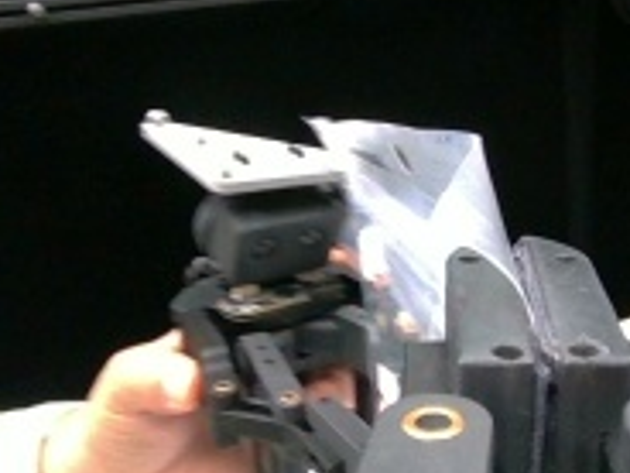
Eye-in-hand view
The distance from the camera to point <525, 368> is 76 mm.
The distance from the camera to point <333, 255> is 306 mm.
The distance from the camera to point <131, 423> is 306 mm.
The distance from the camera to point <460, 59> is 1318 mm.
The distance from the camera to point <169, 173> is 1245 mm.
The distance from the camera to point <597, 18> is 1367 mm.
